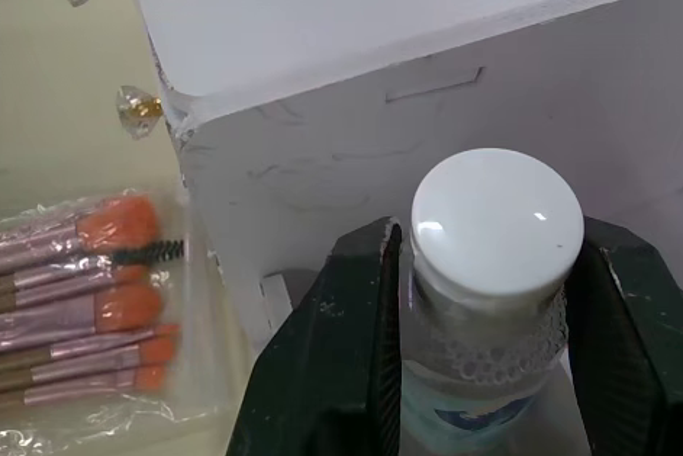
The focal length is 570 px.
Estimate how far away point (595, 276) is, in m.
0.077
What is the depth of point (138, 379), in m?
0.168
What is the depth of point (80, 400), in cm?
16.4
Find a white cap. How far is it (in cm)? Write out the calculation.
Pixel: (498, 218)
Opposite edges: (412, 230), (583, 230)
Apparent span = 583 − 412 = 171 px
True span ≈ 2.3 cm
Distance from the camera = focal length × true span ÷ apparent span = 570 × 2.3 ÷ 171 = 7.7 cm
